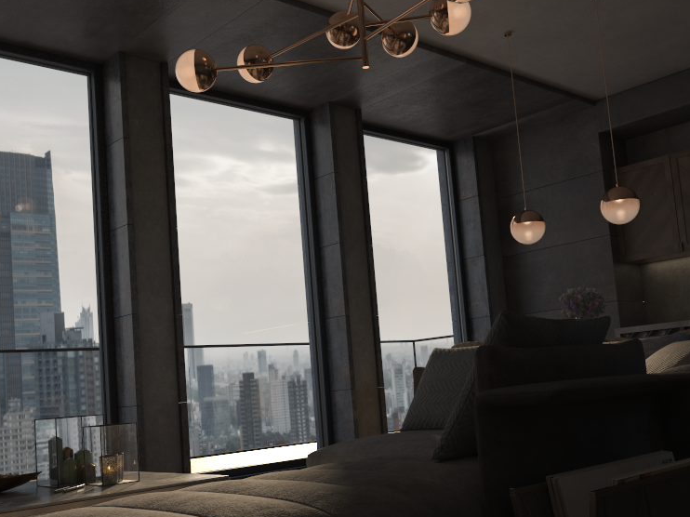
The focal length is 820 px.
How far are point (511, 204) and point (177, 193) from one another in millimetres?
3609

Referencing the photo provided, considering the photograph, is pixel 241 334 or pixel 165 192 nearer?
pixel 165 192

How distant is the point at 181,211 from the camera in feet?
20.1

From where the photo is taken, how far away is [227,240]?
636cm

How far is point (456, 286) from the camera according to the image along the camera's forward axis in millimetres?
8155

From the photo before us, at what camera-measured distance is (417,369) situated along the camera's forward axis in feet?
14.1

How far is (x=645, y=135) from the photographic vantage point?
7772mm

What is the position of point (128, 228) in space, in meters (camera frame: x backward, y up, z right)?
(-5.47, 0.20, -1.44)

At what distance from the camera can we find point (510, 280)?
26.9 ft

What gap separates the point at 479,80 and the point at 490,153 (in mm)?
1792

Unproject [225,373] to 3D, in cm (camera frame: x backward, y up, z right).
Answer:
(-614, -87, -90)

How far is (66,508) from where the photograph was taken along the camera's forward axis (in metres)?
2.58

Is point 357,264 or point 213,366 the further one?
point 357,264

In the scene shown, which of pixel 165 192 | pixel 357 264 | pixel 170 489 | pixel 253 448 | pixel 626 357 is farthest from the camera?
pixel 357 264

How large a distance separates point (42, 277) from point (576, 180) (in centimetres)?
486

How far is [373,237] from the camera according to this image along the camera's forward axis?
24.5 ft

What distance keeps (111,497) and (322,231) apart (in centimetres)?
440

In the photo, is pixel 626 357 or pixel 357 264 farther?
pixel 357 264

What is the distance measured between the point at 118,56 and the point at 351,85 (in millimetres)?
1870

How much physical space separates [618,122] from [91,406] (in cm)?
512

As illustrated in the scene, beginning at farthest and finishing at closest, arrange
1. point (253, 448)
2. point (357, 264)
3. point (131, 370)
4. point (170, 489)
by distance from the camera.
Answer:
point (357, 264) > point (253, 448) > point (131, 370) > point (170, 489)

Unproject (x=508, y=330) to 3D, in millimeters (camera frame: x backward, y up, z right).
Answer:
(-2212, -195, 440)

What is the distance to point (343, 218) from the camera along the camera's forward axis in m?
6.88
